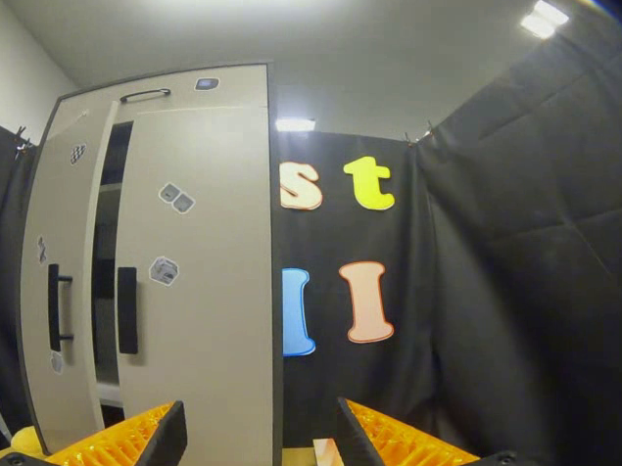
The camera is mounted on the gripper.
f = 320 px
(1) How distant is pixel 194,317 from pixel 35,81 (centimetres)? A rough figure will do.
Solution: 293 centimetres
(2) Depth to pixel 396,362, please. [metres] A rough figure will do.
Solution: 0.99 metres
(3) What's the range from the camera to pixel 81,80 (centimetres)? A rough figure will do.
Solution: 199 centimetres
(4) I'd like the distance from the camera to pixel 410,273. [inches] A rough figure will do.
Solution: 44 inches
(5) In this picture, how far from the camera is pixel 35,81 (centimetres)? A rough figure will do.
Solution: 157 centimetres
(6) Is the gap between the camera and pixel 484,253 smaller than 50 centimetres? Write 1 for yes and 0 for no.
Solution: 0
